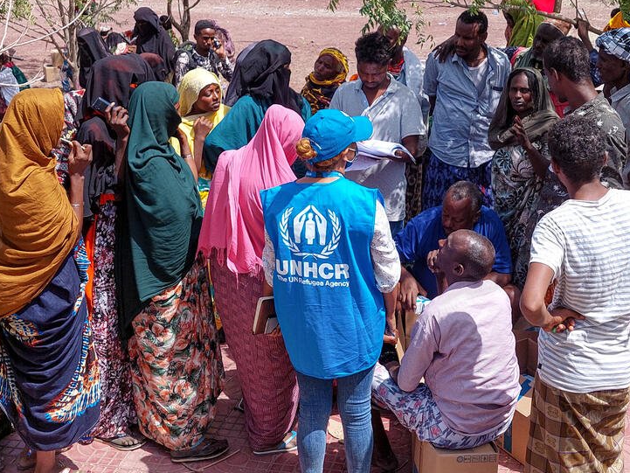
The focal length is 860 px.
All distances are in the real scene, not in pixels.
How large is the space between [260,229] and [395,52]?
177 centimetres

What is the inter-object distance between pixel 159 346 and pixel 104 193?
83cm

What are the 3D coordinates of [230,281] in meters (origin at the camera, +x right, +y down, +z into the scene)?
(-0.43, 0.23, 4.35)

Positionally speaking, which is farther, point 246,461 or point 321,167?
point 246,461

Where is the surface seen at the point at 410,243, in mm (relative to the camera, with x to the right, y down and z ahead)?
(482, 34, 4449)

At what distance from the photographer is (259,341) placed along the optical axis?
4.31 metres

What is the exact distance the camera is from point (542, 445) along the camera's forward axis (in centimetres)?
361

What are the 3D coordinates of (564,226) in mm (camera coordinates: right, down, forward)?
(929, -38, 3298)

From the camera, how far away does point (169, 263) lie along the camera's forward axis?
4265 millimetres

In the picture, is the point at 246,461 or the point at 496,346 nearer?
the point at 496,346

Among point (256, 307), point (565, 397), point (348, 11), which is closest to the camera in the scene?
point (565, 397)

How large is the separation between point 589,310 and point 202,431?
2.16 meters

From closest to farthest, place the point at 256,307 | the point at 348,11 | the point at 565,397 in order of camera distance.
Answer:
the point at 565,397 → the point at 256,307 → the point at 348,11

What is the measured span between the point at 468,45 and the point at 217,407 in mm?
2687

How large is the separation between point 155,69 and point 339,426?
3.52 meters

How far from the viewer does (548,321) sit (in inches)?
130

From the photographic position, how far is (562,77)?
436cm

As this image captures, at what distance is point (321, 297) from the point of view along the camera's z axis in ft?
12.3

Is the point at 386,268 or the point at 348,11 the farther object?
the point at 348,11

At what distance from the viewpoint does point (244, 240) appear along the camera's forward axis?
13.8 feet

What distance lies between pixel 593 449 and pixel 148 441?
2.33m

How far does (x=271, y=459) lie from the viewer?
4573mm

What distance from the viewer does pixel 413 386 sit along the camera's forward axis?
384 cm
